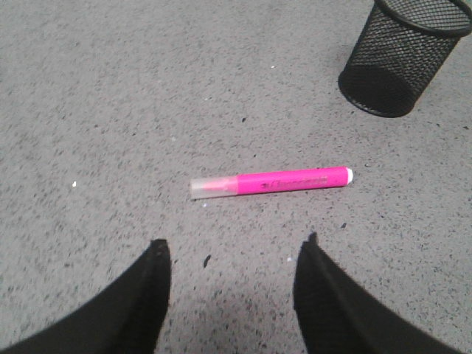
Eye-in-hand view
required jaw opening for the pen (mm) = 16
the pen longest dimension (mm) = 131
